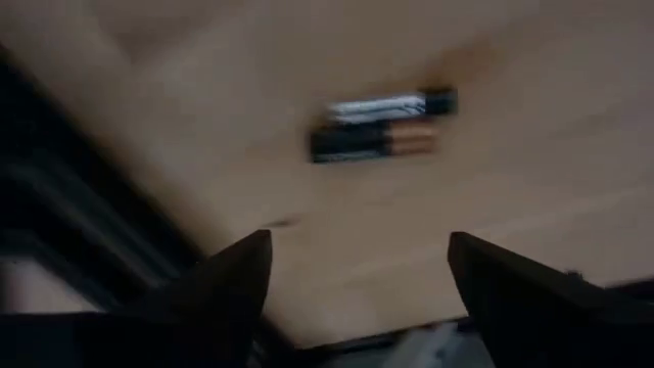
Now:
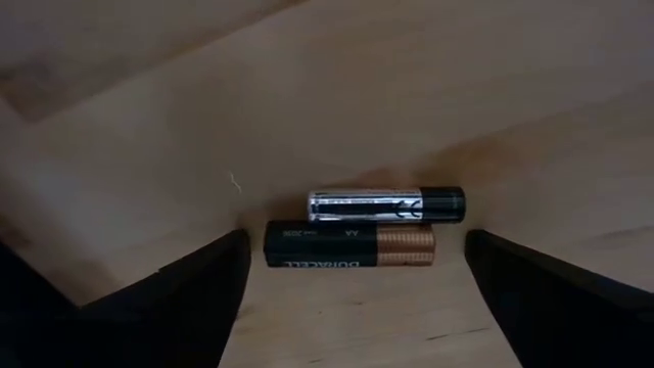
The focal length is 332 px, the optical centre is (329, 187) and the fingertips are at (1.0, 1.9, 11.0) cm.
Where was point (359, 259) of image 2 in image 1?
[376, 149]
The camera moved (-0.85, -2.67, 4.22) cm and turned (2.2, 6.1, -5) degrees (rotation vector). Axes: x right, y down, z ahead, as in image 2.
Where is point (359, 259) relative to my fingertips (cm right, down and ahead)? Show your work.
Same point in image 1: (376, 149)
Lens distortion: small
Corrected for the turn = (376, 149) rotated by (-2.2, -6.1, 5) degrees = (343, 165)
Shift in y = 165 − 259 = -94 px
Pixels from centre = 165 − 187 = -22 px
Depth = (focal length × move down − pixels from centre × move ahead) / shift = (332 × (-2.67) − (-22) × 4.22) / (-94) = (-886.44 − (-92.84)) / (-94) = -793.6 / (-94) = 8.4 cm
Right of the camera = (x − centre x) × depth / focal length = (359 − 329) × 8.4 / 332 = 0.8 cm
Down from the camera = (y − centre y) × depth / focal length = (259 − 187) × 8.4 / 332 = 1.8 cm
Offset = (right, down, depth) − fingertips = (0.8, 1.8, 8.4) − (1.0, 1.9, 11.0) = (-0.2, -0.1, -2.6) cm
Is that point where the fingertips would close? yes
